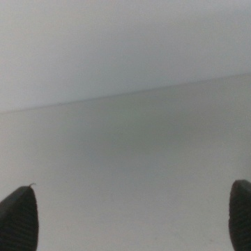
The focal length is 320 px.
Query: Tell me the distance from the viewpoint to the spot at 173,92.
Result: 28.4 in
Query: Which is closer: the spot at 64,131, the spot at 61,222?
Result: The spot at 61,222
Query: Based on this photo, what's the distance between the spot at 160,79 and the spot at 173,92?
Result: 1.6 in
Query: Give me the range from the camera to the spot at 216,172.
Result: 22.6 in
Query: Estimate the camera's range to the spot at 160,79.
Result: 28.1 in
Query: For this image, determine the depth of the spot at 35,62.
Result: 24.3 in
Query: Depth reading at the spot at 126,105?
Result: 27.5 in
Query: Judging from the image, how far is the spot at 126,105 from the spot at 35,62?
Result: 8.3 in
